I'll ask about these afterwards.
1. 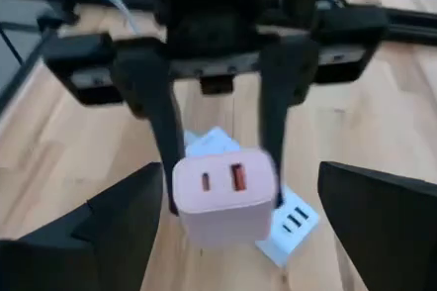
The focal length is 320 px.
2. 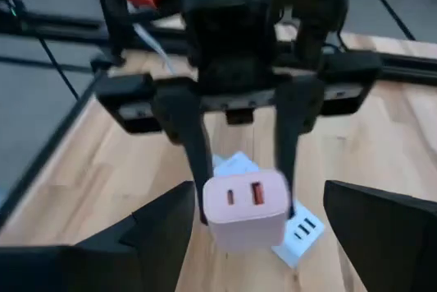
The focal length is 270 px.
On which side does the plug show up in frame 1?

Right

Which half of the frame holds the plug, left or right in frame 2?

Right

